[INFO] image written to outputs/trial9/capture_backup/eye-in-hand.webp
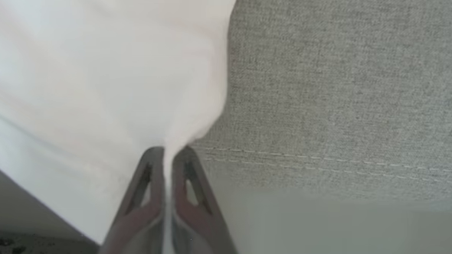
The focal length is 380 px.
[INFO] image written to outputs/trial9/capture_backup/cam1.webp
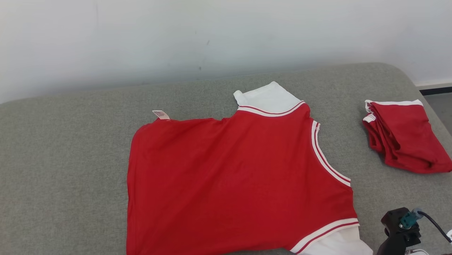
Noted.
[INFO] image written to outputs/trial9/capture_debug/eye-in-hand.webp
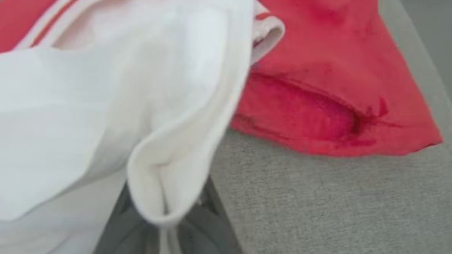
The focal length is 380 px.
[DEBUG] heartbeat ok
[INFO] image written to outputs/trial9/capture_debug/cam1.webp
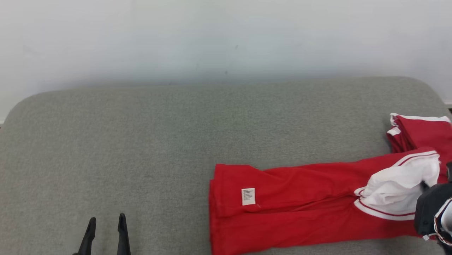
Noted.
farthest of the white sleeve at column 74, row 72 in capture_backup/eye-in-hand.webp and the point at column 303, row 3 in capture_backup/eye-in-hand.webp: The point at column 303, row 3 in capture_backup/eye-in-hand.webp
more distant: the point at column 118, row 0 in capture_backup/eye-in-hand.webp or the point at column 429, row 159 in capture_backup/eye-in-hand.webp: The point at column 429, row 159 in capture_backup/eye-in-hand.webp
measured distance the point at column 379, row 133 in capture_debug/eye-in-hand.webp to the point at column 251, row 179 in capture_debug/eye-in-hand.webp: 0.07 m
